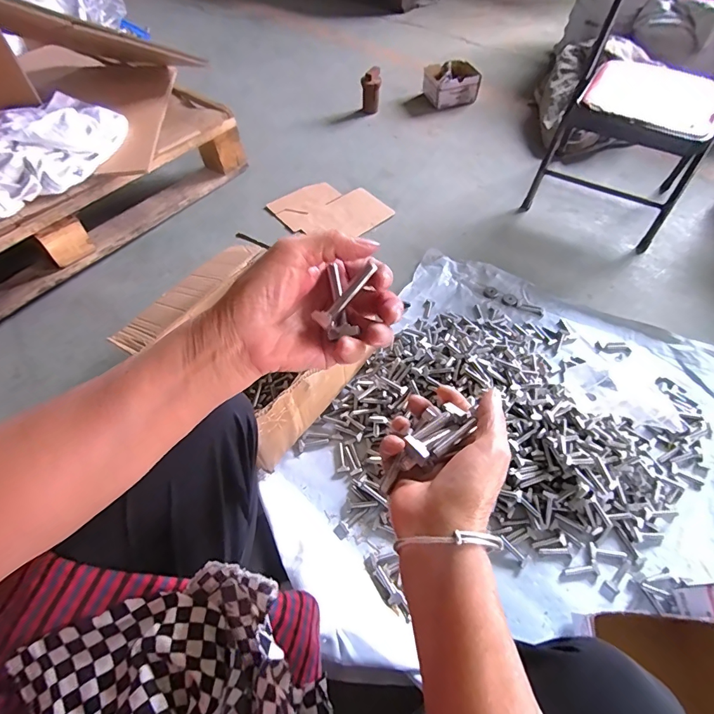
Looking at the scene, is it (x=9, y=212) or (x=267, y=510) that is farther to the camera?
(x=9, y=212)

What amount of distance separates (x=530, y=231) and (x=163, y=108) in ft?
3.361

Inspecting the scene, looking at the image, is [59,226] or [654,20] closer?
[59,226]

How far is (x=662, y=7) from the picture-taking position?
4.420ft

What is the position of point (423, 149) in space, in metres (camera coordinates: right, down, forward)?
(0.222, -0.694, 1.387)

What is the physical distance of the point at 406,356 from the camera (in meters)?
0.794

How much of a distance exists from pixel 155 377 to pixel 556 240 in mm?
1094

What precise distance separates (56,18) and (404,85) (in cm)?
105.1

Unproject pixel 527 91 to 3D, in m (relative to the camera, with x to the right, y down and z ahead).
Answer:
(0.639, -0.993, 1.551)

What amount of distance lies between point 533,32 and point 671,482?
1993mm

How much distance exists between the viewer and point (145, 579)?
0.276 m

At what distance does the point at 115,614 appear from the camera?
269mm

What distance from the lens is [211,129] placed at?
1.135m

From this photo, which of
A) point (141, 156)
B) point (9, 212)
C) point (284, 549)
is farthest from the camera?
point (141, 156)

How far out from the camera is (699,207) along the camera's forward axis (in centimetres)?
114.2

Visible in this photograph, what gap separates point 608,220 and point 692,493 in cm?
73.1

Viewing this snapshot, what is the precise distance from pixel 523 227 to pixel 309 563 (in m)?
0.971

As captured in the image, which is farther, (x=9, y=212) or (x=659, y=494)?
(x=9, y=212)

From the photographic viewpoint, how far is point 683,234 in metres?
1.070

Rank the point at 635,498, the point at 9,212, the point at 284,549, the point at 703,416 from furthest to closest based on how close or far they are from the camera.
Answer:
the point at 9,212 > the point at 703,416 > the point at 635,498 > the point at 284,549

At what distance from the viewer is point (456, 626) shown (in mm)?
217

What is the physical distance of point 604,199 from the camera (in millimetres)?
1154

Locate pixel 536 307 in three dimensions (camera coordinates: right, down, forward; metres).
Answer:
(0.403, -0.110, 0.932)
